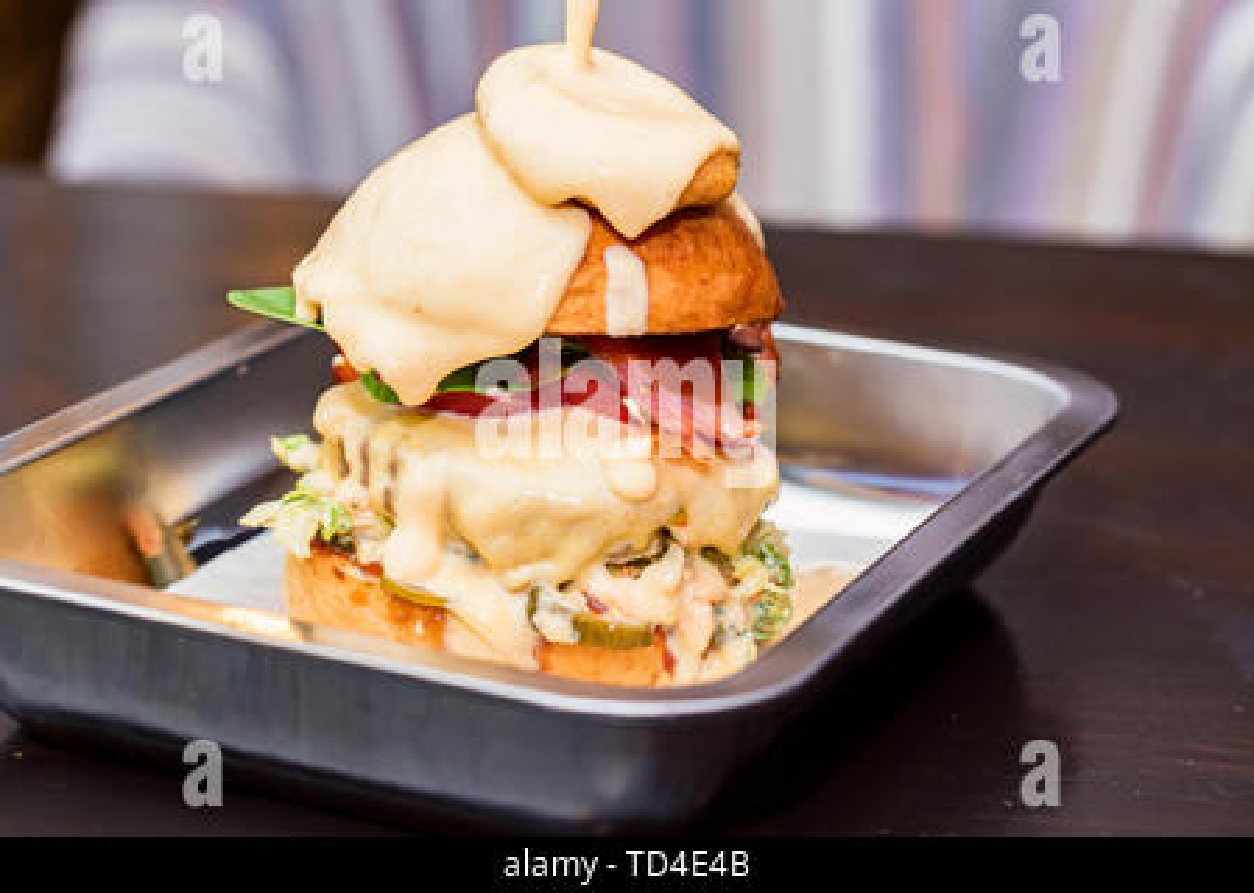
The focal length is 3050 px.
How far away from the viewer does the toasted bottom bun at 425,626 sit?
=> 724 mm
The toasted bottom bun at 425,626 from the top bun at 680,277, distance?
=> 103 mm
